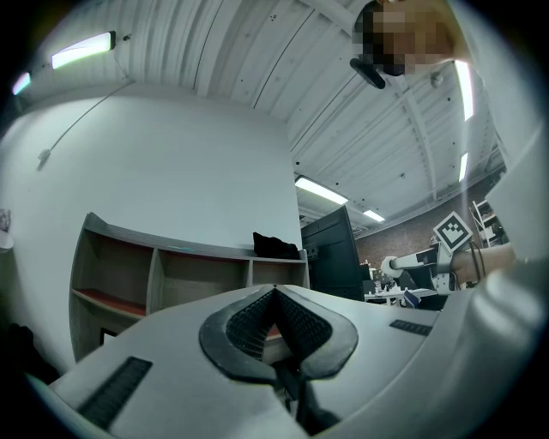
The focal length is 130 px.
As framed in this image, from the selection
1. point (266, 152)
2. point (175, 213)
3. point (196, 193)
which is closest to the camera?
point (175, 213)

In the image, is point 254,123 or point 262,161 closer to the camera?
point 262,161

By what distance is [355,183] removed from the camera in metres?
2.387

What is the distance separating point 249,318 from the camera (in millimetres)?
74

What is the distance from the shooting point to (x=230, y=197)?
63.7 centimetres

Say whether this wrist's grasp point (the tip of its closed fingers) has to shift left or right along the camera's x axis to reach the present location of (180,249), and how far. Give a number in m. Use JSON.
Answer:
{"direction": "left", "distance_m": 0.291}

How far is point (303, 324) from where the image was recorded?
70mm

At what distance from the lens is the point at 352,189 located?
2.595m

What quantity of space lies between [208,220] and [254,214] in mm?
232

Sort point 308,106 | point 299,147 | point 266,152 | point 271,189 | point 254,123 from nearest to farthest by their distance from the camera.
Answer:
point 271,189
point 266,152
point 254,123
point 308,106
point 299,147

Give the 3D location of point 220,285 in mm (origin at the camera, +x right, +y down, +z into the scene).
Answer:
(-209, 266, 467)

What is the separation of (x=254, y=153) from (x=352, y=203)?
3098 millimetres

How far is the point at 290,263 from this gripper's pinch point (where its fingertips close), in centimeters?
47.3

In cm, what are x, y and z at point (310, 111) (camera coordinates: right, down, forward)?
(45.7, -129.4, 125.9)

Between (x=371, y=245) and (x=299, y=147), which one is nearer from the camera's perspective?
(x=299, y=147)

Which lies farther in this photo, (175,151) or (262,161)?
(262,161)

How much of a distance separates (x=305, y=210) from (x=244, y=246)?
2746 mm

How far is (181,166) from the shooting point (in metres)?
0.561

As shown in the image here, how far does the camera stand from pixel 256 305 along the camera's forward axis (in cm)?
8.2

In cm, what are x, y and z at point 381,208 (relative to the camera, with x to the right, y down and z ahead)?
(336.6, -32.3, 332.7)

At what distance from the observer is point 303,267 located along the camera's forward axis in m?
0.557

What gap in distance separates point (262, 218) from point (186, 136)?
27.98 inches

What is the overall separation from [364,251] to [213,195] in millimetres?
5652

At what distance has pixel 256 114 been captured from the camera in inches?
45.83

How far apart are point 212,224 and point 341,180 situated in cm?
256.5

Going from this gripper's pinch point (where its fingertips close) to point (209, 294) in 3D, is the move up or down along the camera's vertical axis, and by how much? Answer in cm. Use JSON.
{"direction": "down", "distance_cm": 24.0}

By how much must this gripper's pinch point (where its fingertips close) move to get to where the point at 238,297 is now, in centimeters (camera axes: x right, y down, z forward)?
(-3.3, 0.5, -2.4)
